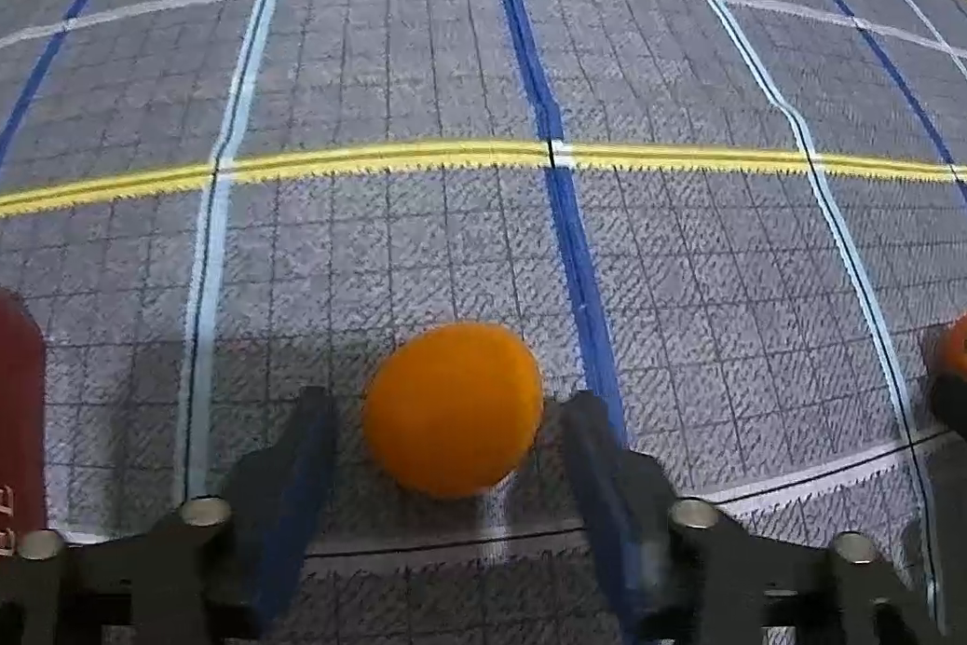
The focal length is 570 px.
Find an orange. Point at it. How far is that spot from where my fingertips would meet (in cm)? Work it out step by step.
Where the fingertips would meet: pixel (445, 401), depth: about 13.1 cm
Orange: pixel (452, 410), depth: about 10.5 cm
Ahead = object depth - fingertip depth = 10.5 - 13.1 = -2.6 cm
Right of the fingertips: about 0.1 cm
Down from the fingertips: about -0.5 cm
Distance = sqrt(ahead^2 + right^2 + down^2) = sqrt((-2.6)^2 + 0.1^2 + (-0.5)^2) = 2.6 cm
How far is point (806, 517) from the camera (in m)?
0.12
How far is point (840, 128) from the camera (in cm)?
19.6
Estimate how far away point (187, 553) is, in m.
0.07
